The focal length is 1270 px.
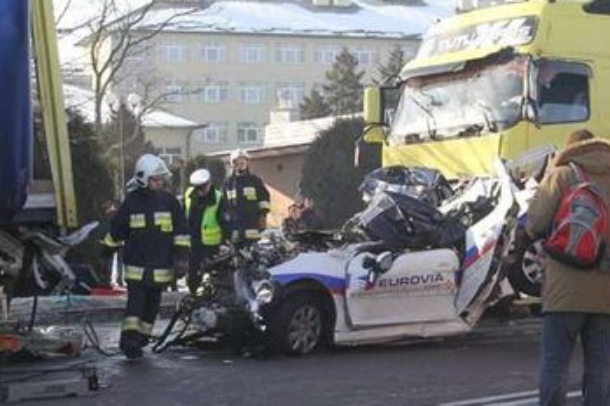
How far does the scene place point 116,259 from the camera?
54.5 ft

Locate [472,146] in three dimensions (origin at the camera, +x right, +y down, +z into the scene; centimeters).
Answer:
(185, -63, 1395)

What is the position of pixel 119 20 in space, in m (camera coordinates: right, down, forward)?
(-3.91, -3.87, 27.39)

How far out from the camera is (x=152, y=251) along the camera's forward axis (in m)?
11.0

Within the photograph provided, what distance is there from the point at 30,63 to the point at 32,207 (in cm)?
112

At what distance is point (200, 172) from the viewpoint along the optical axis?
13.7m

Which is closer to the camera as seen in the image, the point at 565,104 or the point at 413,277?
the point at 413,277

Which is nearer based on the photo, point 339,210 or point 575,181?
point 575,181

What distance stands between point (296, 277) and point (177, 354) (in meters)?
1.38

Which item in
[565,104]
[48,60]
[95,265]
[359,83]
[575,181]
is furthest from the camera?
[359,83]

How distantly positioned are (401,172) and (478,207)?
107 cm

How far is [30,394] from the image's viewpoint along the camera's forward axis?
8.88m

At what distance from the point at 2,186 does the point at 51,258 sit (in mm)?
755

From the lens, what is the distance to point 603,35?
1431 centimetres

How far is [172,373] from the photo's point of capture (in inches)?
399

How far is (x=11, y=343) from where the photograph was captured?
33.4 feet

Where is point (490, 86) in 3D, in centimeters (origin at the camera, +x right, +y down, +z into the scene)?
(205, -129, 1398)

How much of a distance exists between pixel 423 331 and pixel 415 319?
15 centimetres

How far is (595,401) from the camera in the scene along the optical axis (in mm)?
6851

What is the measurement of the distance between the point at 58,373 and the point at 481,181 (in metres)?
4.58

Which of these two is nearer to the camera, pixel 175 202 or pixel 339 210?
pixel 175 202

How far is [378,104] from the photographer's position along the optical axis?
1572 cm

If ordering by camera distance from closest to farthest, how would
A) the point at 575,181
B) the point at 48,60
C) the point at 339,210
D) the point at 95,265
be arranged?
the point at 575,181 < the point at 48,60 < the point at 95,265 < the point at 339,210
